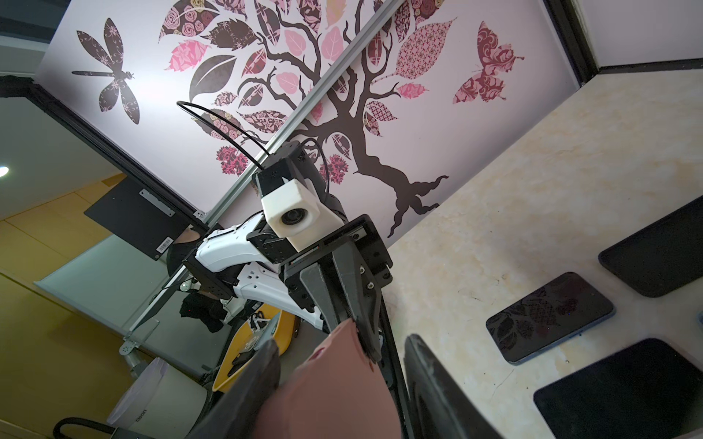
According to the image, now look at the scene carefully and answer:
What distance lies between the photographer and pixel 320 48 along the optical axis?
604 millimetres

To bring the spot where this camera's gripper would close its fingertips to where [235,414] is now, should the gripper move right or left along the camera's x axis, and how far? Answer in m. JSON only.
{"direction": "left", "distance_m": 0.025}

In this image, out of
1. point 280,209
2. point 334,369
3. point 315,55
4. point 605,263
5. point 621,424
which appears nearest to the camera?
point 334,369

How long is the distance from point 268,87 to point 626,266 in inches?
28.91

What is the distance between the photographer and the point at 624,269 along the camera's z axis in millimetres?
323

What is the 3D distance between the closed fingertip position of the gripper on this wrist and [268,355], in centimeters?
2.7

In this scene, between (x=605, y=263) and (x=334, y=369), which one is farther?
(x=605, y=263)

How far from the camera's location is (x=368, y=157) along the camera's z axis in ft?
2.342

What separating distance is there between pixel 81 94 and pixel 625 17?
124.7 centimetres

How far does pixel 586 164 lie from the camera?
459mm

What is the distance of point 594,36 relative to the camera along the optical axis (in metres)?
0.577

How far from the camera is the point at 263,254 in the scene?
1.173 feet

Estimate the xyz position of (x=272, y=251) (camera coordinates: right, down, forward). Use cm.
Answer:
(-9.5, 5.6, 34.1)

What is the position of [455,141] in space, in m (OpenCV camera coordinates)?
(0.327, -0.180, 0.705)

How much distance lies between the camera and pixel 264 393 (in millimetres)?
75

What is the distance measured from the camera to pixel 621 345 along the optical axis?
286 millimetres

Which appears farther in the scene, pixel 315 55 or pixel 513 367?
pixel 315 55

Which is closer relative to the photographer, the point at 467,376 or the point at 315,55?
the point at 467,376

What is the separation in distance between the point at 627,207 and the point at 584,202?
52mm

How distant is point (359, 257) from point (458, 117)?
0.623m

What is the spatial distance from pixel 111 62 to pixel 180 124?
0.619ft

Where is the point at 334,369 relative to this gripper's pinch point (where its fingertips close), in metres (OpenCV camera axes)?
(-0.002, 0.015, 0.013)

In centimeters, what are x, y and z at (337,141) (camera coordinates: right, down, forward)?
(-1.2, -17.6, 69.2)

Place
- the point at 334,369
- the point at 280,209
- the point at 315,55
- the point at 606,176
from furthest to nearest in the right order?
1. the point at 315,55
2. the point at 606,176
3. the point at 280,209
4. the point at 334,369

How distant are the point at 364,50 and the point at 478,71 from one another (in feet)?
0.991

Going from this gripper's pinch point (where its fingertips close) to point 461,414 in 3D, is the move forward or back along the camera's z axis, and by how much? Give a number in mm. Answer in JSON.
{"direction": "back", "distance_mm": 36}

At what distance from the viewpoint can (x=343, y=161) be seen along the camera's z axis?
0.714 metres
